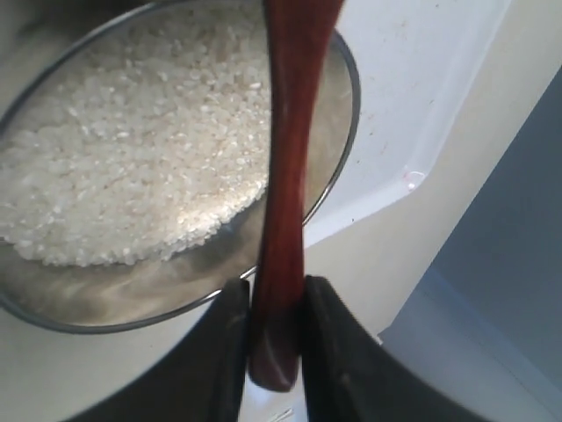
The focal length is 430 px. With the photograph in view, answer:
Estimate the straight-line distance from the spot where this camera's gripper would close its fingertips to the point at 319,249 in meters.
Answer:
0.284

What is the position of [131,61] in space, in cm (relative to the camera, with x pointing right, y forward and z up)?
(-4.5, 13.1, 3.9)

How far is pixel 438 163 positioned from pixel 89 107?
38.2 centimetres

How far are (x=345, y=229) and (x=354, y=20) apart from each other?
218 millimetres

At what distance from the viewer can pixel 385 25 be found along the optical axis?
0.251 metres

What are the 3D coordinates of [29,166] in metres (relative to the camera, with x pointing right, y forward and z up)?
(-0.072, 0.126, 0.008)

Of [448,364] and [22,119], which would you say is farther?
[448,364]

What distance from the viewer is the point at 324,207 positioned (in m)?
0.350

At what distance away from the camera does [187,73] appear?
153 mm

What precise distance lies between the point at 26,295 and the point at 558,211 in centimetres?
83.9

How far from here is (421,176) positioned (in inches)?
16.09

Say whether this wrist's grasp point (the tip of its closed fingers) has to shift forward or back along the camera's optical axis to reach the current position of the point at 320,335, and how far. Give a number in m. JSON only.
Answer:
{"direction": "back", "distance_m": 0.034}

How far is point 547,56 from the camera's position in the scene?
43.2 centimetres

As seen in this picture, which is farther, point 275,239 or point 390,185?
point 390,185

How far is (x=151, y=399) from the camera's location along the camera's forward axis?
6.4 cm

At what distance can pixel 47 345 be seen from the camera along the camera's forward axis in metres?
0.259

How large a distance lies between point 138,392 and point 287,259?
0.048 meters

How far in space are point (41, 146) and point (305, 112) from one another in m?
0.079

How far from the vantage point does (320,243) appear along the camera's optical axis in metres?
0.397

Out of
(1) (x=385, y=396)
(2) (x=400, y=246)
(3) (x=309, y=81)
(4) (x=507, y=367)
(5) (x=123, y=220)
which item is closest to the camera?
(1) (x=385, y=396)

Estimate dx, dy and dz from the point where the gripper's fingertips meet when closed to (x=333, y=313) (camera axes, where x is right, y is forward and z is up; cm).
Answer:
(1.2, -2.6, 0.6)

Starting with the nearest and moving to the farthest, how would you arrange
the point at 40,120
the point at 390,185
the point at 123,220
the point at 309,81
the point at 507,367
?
the point at 309,81 → the point at 40,120 → the point at 123,220 → the point at 390,185 → the point at 507,367

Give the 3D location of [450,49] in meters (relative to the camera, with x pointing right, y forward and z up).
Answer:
(0.120, 0.308, 0.101)

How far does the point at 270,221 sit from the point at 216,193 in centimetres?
9.7

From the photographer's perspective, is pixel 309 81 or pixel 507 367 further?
pixel 507 367

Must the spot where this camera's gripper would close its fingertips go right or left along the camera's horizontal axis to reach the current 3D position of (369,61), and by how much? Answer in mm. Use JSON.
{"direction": "right", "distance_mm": 55}

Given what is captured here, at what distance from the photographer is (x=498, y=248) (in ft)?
2.926
